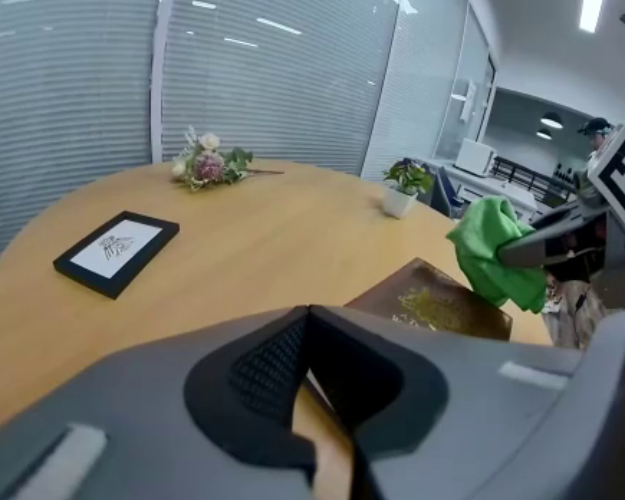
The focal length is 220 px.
I want the one farther from the camera, the spot at x=378, y=341 or the spot at x=374, y=28.
The spot at x=374, y=28
Depth to the spot at x=135, y=150, please.
~51.5 centimetres
Depth check: is the spot at x=492, y=207 in front of the spot at x=214, y=32 from the camera's point of view? True or false?
True
i need the depth for the spot at x=434, y=206
~97.9 centimetres
Please report the distance between the lens and the spot at x=141, y=142.
~51.4 centimetres
